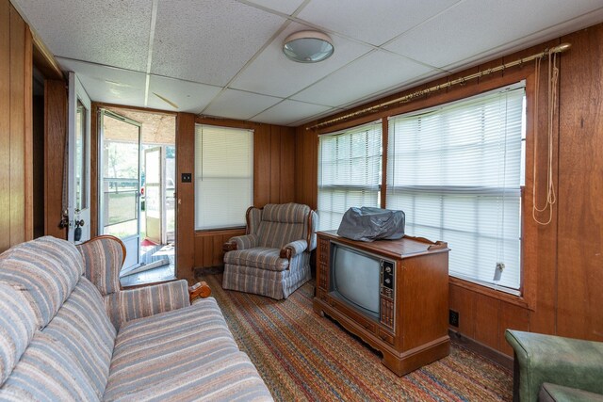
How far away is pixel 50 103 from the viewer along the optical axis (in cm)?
243

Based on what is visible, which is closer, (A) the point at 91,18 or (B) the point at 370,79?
(A) the point at 91,18

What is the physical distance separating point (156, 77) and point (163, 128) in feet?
9.03

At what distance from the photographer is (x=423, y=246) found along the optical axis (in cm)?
221

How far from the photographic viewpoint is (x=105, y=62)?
223cm

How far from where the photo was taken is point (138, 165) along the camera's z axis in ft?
13.6

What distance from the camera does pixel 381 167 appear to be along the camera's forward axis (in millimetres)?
3113

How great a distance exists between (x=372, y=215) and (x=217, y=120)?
2.79 m

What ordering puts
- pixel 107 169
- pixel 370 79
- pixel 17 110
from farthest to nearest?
pixel 107 169 → pixel 370 79 → pixel 17 110

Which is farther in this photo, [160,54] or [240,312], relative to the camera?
[240,312]

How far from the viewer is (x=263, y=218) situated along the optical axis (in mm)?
4215

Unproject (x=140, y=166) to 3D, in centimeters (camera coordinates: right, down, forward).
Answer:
(-237, -51, 417)

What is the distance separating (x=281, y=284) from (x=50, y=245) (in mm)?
2200

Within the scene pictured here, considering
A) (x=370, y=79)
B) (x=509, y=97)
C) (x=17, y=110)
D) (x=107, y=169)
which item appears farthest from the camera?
(x=107, y=169)

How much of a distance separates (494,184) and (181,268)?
12.2 feet

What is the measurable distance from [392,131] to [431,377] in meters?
2.18

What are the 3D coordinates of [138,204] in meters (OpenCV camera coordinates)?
(-2.42, 0.06, 4.20)

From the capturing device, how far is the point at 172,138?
19.3 ft

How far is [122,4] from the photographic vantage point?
4.97ft

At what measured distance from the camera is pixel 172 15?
1614 millimetres

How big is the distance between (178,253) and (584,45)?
172 inches

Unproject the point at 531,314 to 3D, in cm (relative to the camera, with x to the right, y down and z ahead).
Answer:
(158, 78, 194)

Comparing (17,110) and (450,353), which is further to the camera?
(450,353)
